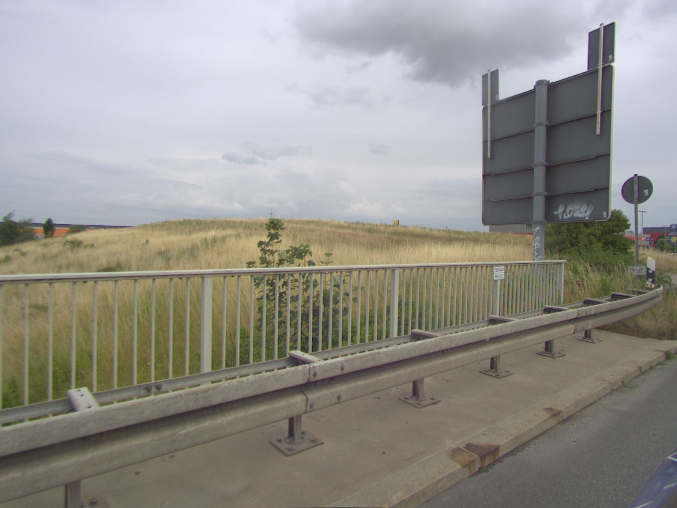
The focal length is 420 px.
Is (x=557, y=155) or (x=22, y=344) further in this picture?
(x=22, y=344)

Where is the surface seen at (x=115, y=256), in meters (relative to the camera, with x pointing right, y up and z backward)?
(-15.50, -0.17, -29.35)

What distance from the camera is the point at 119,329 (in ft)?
45.5

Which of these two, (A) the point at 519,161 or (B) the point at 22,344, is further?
(B) the point at 22,344

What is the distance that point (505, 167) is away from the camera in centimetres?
1207

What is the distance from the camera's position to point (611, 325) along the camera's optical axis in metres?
7.07

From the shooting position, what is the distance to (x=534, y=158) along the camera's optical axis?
11.3m

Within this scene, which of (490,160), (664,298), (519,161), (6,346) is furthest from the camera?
(6,346)

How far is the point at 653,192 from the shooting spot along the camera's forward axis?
8.90 meters

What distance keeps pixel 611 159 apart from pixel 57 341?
18221mm

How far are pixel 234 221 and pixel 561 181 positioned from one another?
46.5m

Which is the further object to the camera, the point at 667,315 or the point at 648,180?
the point at 648,180

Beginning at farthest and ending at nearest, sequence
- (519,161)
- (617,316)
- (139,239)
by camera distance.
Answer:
1. (139,239)
2. (519,161)
3. (617,316)

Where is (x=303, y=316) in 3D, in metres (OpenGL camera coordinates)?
(-0.91, -1.55, -10.84)

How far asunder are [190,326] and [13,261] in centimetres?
3287

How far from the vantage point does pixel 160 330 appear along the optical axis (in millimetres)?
13364

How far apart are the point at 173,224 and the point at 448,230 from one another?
3626 centimetres

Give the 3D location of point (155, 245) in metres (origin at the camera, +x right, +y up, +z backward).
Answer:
(-13.64, 0.63, -31.56)

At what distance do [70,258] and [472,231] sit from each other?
37.2 m

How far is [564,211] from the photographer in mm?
10594

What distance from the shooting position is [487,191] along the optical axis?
12.6 m

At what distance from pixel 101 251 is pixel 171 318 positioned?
2545cm

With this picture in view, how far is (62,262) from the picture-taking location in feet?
112
